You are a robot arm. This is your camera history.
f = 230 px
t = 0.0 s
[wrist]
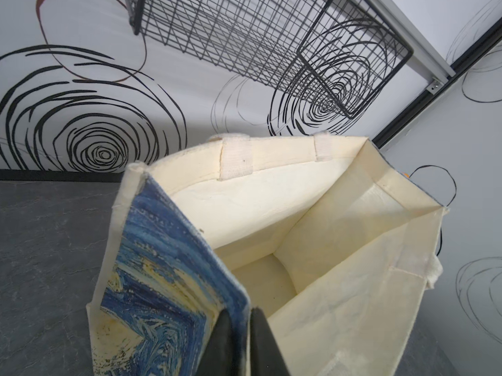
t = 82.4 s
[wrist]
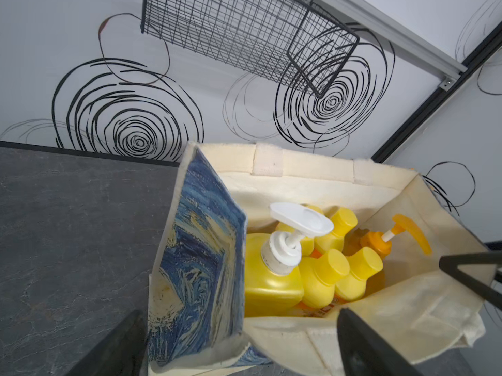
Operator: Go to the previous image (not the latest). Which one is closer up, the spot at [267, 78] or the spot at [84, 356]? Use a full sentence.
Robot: Between the spot at [267, 78] and the spot at [84, 356], the lens is nearest to the spot at [84, 356].
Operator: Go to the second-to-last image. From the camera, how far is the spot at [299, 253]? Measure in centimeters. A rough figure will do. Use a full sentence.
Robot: Measured from the camera, the spot at [299, 253] is 40 centimetres away.
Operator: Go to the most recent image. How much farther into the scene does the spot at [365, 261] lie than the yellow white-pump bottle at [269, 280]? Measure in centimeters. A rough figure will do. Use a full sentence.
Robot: With the yellow white-pump bottle at [269, 280] set to zero depth, the spot at [365, 261] sits at 4 centimetres.
